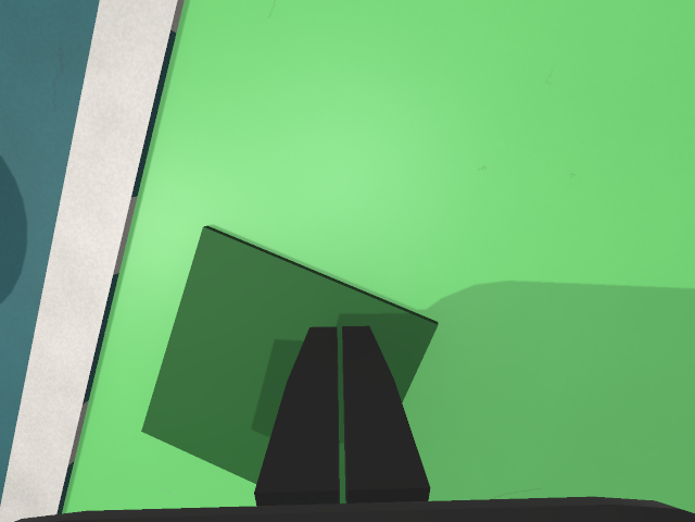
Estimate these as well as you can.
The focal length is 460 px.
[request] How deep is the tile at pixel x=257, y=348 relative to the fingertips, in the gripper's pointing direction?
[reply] About 0.6 centimeters
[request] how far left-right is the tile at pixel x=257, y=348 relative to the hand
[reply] Left by 2.0 centimeters
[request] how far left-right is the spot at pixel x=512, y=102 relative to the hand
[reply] Right by 3.6 centimeters
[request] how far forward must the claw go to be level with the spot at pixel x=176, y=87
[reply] About 3.2 centimeters
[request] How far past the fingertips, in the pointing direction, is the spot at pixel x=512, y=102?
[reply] About 1.8 centimeters
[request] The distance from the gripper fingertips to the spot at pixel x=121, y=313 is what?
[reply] About 5.9 centimeters
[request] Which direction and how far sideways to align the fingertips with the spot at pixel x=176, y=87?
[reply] Left by 3.6 centimeters
